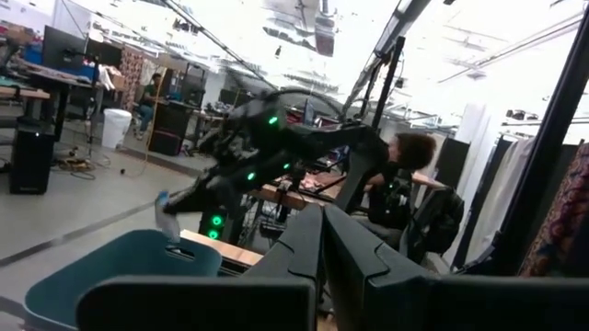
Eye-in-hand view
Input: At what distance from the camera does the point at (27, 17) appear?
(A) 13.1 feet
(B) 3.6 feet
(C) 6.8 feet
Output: A
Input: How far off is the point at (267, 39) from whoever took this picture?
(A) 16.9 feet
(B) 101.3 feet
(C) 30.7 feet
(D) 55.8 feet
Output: A
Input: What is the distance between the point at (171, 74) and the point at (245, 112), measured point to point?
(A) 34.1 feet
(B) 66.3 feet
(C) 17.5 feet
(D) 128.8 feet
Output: C
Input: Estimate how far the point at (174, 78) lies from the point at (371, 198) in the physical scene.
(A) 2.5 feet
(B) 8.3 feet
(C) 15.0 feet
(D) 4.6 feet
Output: C
